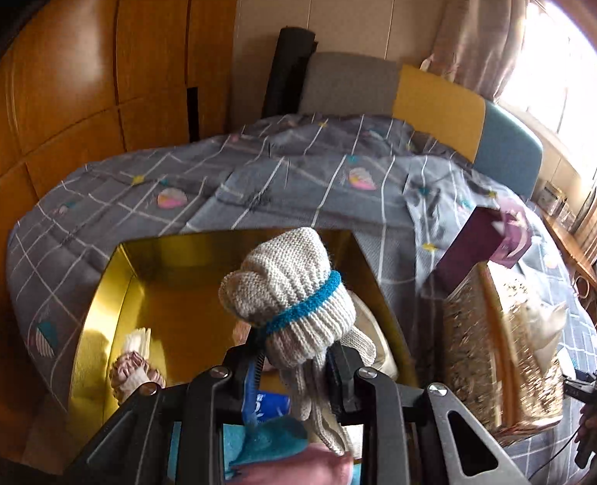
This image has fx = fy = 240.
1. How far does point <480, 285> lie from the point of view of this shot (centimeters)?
Roughly 17.4 cm from the viewpoint.
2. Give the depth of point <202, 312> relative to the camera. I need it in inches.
Roughly 9.0 in from the viewpoint.
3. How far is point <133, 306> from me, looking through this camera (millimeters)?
Roughly 218 mm from the viewpoint.
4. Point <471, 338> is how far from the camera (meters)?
That's 0.155 m.
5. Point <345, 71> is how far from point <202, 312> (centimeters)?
approx 99.4 cm
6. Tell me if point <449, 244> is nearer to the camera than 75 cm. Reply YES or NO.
YES
